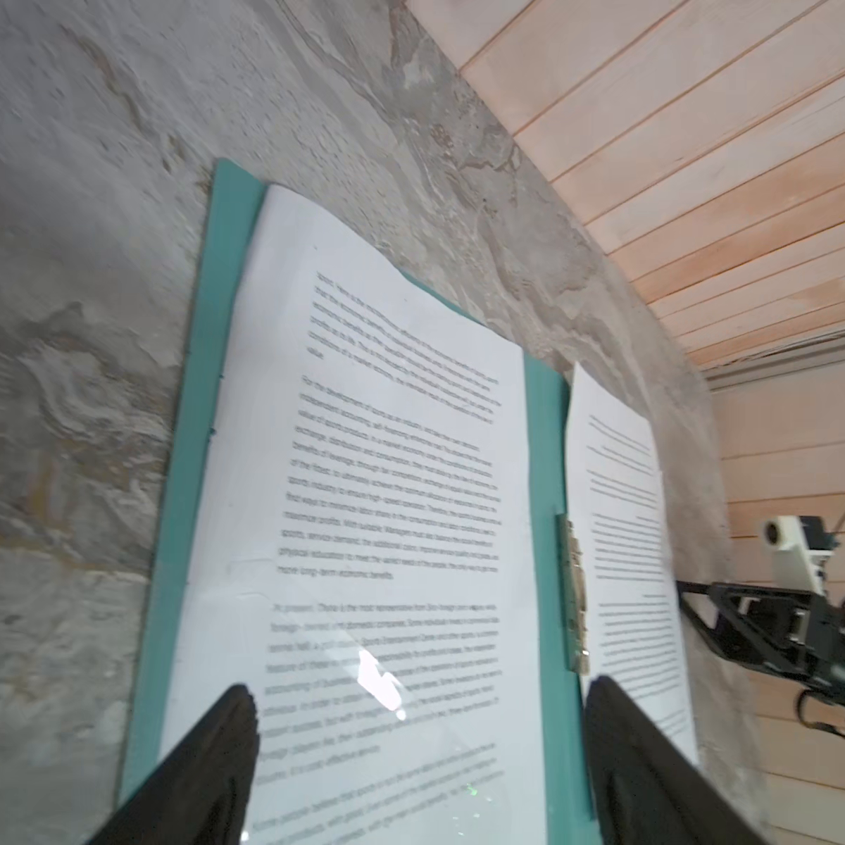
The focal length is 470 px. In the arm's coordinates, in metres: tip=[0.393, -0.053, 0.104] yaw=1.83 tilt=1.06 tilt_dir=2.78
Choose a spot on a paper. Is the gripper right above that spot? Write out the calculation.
Paper: at (360, 593)
Where the gripper would land: (212, 668)
Error right in the picture ≈ 0.060 m
Error up in the picture ≈ 0.022 m
Picture right, in the arm's axes = (cos(yaw), sin(yaw)) = (cos(1.83), sin(1.83)) = (-0.256, 0.967)
Picture up, in the arm's axes = (-sin(yaw), cos(yaw)) = (-0.967, -0.256)
Move = error right · picture right + error up · picture up = 0.060 · (-0.256, 0.967) + 0.022 · (-0.967, -0.256) = (-0.037, 0.052) m
New position = tip + move = (0.393, -0.053) + (-0.037, 0.052) = (0.356, -0.001) m
Length of the move = √((-0.037)² + 0.052²) = 0.064 m
Lined up (within 0.02 m)? 0.064 ≥ 0.02, so no
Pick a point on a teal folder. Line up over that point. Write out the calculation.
Teal folder: at (238, 191)
Where the gripper would land: (212, 668)
Error right in the picture ≈ -0.015 m, ignoring height (the point only appears right of the landing spot because of the viewpoint)
Error up in the picture ≈ 0.166 m
Picture right, in the arm's axes = (cos(yaw), sin(yaw)) = (cos(1.83), sin(1.83)) = (-0.256, 0.967)
Picture up, in the arm's axes = (-sin(yaw), cos(yaw)) = (-0.967, -0.256)
Move = error right · picture right + error up · picture up = -0.015 · (-0.256, 0.967) + 0.166 · (-0.967, -0.256) = (-0.157, -0.057) m
New position = tip + move = (0.393, -0.053) + (-0.157, -0.057) = (0.236, -0.110) m
Length of the move = √((-0.157)² + (-0.057)²) = 0.167 m
Lined up to begin with (within 0.02 m)? 0.167 ≥ 0.02, so no
